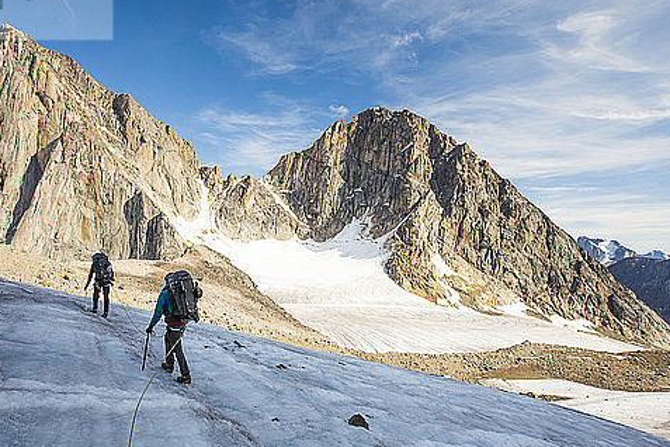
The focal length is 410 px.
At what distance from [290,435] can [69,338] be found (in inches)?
185

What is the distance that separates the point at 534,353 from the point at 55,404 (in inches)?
1988

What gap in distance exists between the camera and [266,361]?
1013cm

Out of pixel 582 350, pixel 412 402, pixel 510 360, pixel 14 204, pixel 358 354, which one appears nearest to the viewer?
pixel 412 402

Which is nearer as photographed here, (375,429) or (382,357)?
(375,429)

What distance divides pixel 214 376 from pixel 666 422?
21.7 metres

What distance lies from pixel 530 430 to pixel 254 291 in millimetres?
57880

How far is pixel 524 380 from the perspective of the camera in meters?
33.8

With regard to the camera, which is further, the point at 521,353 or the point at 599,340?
the point at 599,340

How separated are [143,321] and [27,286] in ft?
13.7

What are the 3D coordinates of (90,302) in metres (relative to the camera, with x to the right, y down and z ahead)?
(-7.96, 2.58, 13.23)

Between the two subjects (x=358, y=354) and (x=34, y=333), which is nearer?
(x=34, y=333)

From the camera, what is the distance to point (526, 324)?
7969 centimetres

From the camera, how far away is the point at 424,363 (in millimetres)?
36353

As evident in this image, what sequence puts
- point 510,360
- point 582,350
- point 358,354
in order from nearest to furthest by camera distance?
point 358,354, point 510,360, point 582,350

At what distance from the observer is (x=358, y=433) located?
20.6 feet

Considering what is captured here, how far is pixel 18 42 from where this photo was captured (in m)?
75.0

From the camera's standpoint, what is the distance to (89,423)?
4.52 metres

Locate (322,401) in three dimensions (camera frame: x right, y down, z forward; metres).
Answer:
(-0.24, 3.30, 7.70)

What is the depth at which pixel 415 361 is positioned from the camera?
36.6 meters

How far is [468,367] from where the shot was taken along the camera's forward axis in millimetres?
38375

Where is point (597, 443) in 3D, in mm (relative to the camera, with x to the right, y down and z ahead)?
(6234, 5228, 10082)

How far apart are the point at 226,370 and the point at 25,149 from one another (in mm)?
84359
